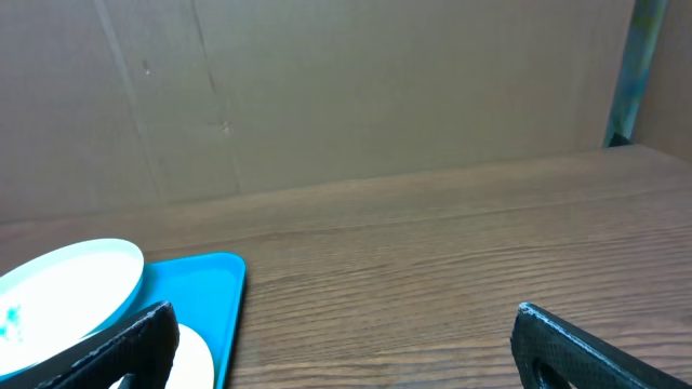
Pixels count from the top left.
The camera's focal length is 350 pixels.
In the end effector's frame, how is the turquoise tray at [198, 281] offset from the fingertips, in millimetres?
Shift 175mm to the left, 200mm down and 265mm forward.

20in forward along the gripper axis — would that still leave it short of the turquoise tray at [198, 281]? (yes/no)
no

